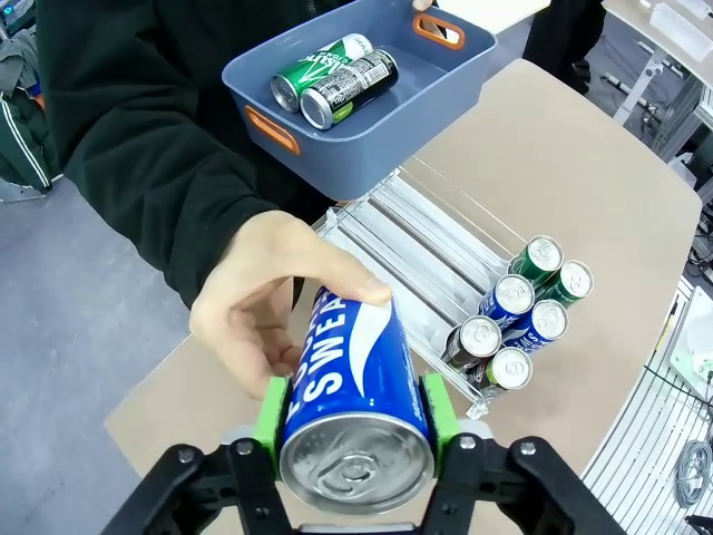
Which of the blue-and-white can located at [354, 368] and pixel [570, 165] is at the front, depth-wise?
blue-and-white can located at [354, 368]
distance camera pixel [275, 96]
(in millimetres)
425
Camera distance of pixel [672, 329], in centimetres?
72.7
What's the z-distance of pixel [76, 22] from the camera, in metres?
0.278
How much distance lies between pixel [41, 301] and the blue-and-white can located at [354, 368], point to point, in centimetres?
203.4
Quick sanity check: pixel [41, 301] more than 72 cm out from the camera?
Yes.
